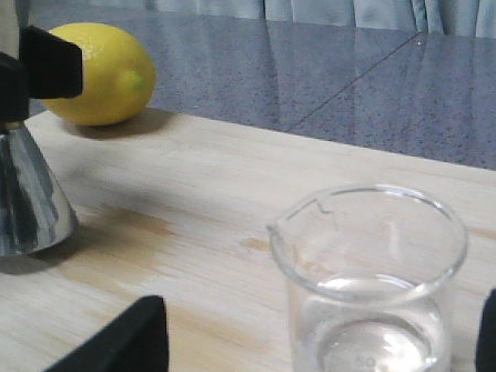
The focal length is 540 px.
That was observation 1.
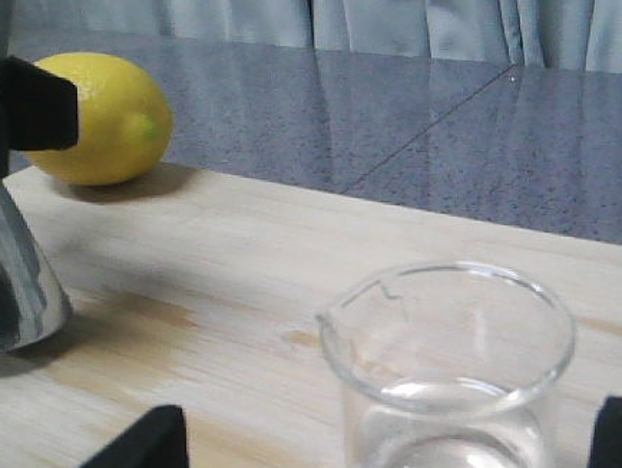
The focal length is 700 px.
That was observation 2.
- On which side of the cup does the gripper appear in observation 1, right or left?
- Left.
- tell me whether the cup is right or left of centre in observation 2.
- Right.
